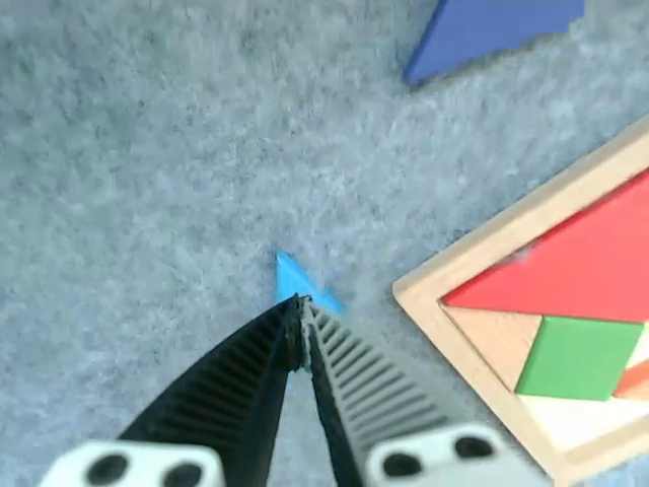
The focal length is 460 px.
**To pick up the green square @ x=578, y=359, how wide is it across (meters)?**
about 0.03 meters

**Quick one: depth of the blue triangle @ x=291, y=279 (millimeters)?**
about 153 millimeters

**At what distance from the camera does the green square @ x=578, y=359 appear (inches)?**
about 6 inches

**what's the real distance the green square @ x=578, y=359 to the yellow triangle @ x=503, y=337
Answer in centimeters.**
about 3 centimeters

